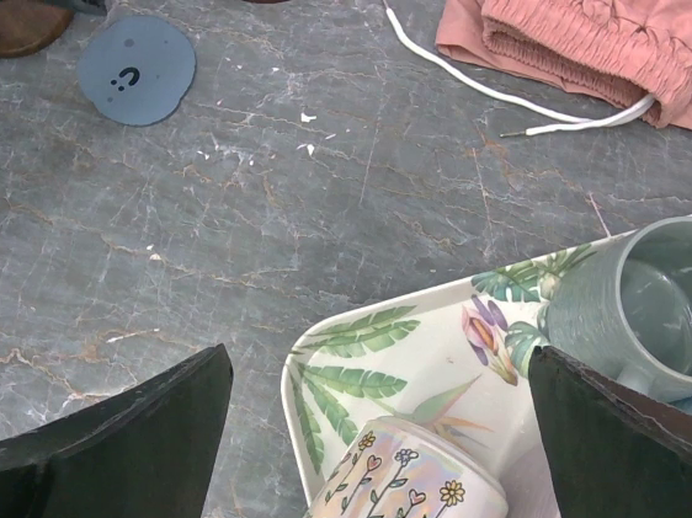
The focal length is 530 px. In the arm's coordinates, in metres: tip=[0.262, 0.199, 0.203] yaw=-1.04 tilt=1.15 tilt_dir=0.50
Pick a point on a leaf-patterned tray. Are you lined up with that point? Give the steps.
Leaf-patterned tray: at (418, 357)
Where the gripper would land if lowered vertically: (364, 402)
Gap right in the image ≈ 0.034 m
Gap up in the image ≈ 0.029 m
Image right, in the arm's axes = (cos(yaw), sin(yaw)) = (cos(-1.04), sin(-1.04)) = (0.506, -0.862)
Image up, in the arm's axes = (-sin(yaw), cos(yaw)) = (0.862, 0.506)
Move = gap right × image right + gap up × image up = 0.034 × (0.506, -0.862) + 0.029 × (0.862, 0.506) = (0.042, -0.015) m
New position = tip + move = (0.262, 0.199) + (0.042, -0.015) = (0.304, 0.184) m
Length of the move = √(0.042² + (-0.015)²) = 0.045 m
Lined up (within 0.02 m)? 0.045 ≥ 0.02, so no
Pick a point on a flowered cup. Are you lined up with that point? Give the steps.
Flowered cup: at (406, 513)
Where the gripper would land if lowered vertically: (364, 402)
Gap right in the image ≈ 0.017 m
Gap up in the image ≈ -0.054 m
Image right, in the arm's axes = (cos(yaw), sin(yaw)) = (cos(-1.04), sin(-1.04)) = (0.506, -0.862)
Image up, in the arm's axes = (-sin(yaw), cos(yaw)) = (0.862, 0.506)
Move = gap right × image right + gap up × image up = 0.017 × (0.506, -0.862) + (-0.054) × (0.862, 0.506) = (-0.038, -0.042) m
New position = tip + move = (0.262, 0.199) + (-0.038, -0.042) = (0.224, 0.157) m
Length of the move = √((-0.038)² + (-0.042)²) = 0.057 m
Lined up (within 0.02 m)? 0.057 ≥ 0.02, so no
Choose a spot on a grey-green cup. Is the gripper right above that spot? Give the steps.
Grey-green cup: at (667, 308)
Where the gripper would land if lowered vertically: (364, 402)
Gap right in the image ≈ 0.195 m
Gap up in the image ≈ 0.058 m
Image right, in the arm's axes = (cos(yaw), sin(yaw)) = (cos(-1.04), sin(-1.04)) = (0.506, -0.862)
Image up, in the arm's axes = (-sin(yaw), cos(yaw)) = (0.862, 0.506)
Move = gap right × image right + gap up × image up = 0.195 × (0.506, -0.862) + 0.058 × (0.862, 0.506) = (0.149, -0.139) m
New position = tip + move = (0.262, 0.199) + (0.149, -0.139) = (0.411, 0.060) m
Length of the move = √(0.149² + (-0.139)²) = 0.204 m
Lined up (within 0.02 m)? 0.204 ≥ 0.02, so no
